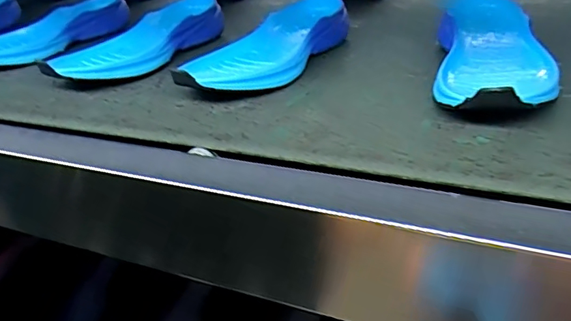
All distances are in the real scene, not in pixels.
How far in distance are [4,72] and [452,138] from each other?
555 mm

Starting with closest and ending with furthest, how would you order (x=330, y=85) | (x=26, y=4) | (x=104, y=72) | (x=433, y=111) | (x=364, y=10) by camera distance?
(x=433, y=111)
(x=330, y=85)
(x=104, y=72)
(x=364, y=10)
(x=26, y=4)

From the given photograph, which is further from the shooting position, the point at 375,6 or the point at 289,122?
the point at 375,6

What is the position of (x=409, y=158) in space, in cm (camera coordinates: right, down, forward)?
(8.9, -0.1, 35.6)

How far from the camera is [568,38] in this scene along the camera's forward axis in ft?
1.753

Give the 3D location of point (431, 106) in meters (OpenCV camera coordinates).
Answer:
(0.127, -0.047, 0.430)

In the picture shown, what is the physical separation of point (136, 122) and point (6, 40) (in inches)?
13.49

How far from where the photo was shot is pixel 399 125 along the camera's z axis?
0.405m

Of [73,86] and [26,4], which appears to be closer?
[73,86]

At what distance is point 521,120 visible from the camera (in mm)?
395

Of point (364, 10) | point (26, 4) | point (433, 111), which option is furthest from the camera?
point (26, 4)

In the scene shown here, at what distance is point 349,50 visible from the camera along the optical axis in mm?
571

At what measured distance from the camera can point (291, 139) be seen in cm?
39.8

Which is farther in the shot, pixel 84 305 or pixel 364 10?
pixel 84 305

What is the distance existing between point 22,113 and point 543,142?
1.549 feet

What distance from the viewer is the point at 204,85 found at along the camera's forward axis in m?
0.450

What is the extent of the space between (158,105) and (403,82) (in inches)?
9.44

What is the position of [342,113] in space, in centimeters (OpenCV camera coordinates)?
(5.0, -4.1, 43.4)

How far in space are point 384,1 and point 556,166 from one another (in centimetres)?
45.8

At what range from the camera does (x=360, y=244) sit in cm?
78.0

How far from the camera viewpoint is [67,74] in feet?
1.695

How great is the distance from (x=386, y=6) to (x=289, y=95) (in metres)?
0.310

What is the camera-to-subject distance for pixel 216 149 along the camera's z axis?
40.0 cm
